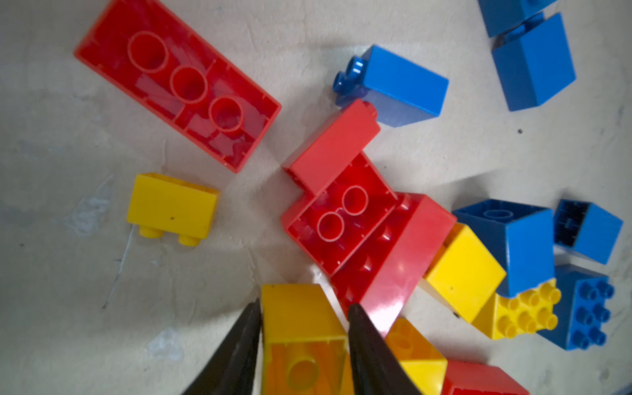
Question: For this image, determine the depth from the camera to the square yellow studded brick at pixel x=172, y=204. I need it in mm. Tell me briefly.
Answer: Depth: 93 mm.

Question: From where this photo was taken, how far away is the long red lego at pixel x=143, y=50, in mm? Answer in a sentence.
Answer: It's about 82 mm away.

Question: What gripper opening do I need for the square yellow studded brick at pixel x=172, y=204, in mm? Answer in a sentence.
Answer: That'd be about 21 mm.

